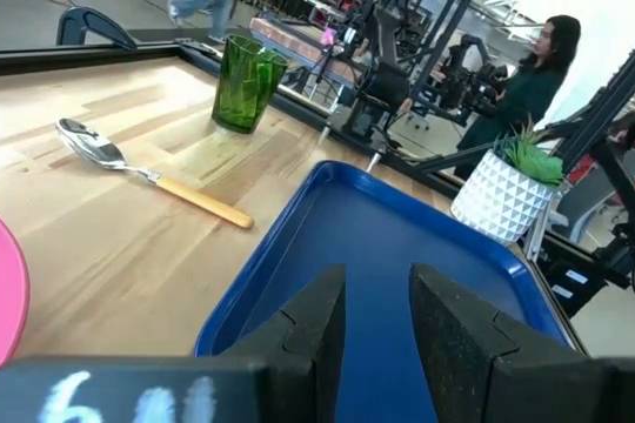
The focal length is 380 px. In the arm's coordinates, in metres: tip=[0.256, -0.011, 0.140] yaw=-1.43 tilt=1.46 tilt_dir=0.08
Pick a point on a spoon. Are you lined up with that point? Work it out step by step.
Spoon: pixel (87, 142)
Going straight down, the gripper lands: below the image
Gap right in the image ≈ -0.205 m
Gap up in the image ≈ 0.241 m
Image right, in the arm's axes = (cos(yaw), sin(yaw)) = (cos(-1.43), sin(-1.43)) = (0.140, -0.990)
Image up, in the arm's axes = (-sin(yaw), cos(yaw)) = (0.990, 0.140)
Move = gap right × image right + gap up × image up = -0.205 × (0.140, -0.990) + 0.241 × (0.990, 0.140) = (0.210, 0.237) m
Goal = tip + move = (0.256, -0.011) + (0.210, 0.237) = (0.466, 0.226) m
Distance to move = √(0.210² + 0.237²) = 0.317 m
Lined up (within 0.02 m)? 0.317 ≥ 0.02, so no
